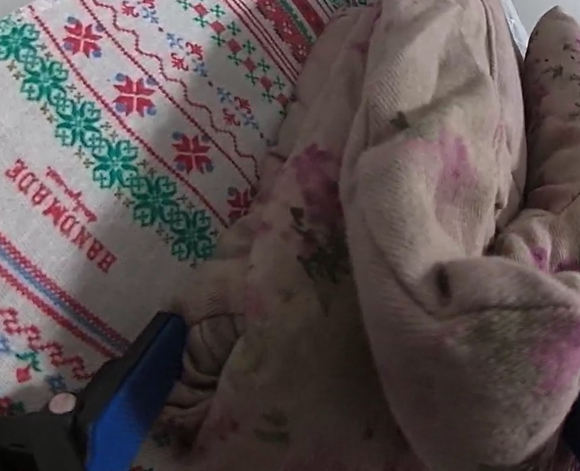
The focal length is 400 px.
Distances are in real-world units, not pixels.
what is distance between the spot at pixel (225, 74) and the spot at pixel (105, 348)
Best guess: 4.3 in.

please estimate depth for the spot at pixel (82, 340)
The depth is 3.8 in.

Is it the case that the spot at pixel (225, 74) is closer to the camera than the spot at pixel (105, 348)?
no

If I'm looking through this camera, how far away is the spot at pixel (137, 175)?
Approximately 4.6 in.

quick q: the spot at pixel (271, 400) farther from cam than the spot at pixel (201, 214)?
no

What depth does the camera see the spot at pixel (302, 314) at?
That's 3.3 in.

